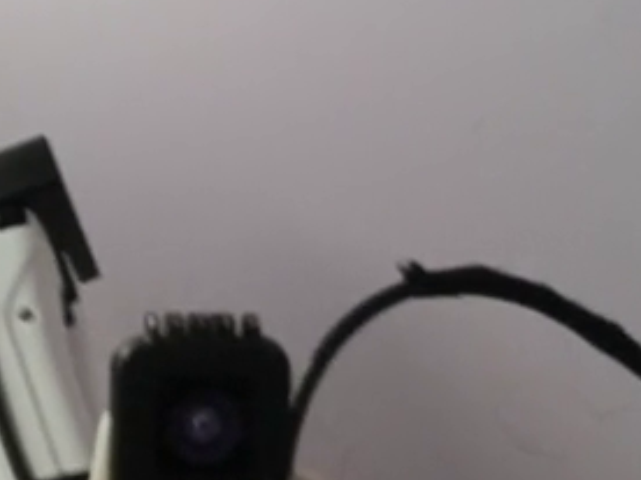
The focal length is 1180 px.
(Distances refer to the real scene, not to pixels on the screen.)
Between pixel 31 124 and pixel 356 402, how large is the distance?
27.4 centimetres

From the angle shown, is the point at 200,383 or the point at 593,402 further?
the point at 593,402

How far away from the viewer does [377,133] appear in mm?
728

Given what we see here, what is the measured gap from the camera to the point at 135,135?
0.736m

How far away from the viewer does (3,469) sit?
385 millimetres

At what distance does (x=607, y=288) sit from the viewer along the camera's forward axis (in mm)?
736

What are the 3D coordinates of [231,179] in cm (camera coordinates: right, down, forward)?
(-5.6, -3.8, 73.8)

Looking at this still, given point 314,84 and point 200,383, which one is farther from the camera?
point 314,84

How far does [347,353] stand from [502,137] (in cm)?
16.7

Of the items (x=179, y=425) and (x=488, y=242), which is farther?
(x=488, y=242)

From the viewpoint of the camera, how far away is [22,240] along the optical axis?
42.0 centimetres

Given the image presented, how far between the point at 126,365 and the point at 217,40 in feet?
1.697

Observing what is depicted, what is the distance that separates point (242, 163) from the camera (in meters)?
0.736

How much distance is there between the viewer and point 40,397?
15.66 inches

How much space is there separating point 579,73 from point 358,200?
15.6cm

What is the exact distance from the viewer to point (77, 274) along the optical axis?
0.490 meters

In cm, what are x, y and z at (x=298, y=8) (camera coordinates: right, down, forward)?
(-1.3, -14.2, 71.6)

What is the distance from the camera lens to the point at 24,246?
41.9 cm

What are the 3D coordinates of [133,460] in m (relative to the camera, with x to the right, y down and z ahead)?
(-0.036, 0.043, 0.227)

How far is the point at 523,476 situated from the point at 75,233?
405mm

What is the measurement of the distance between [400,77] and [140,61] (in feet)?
0.530
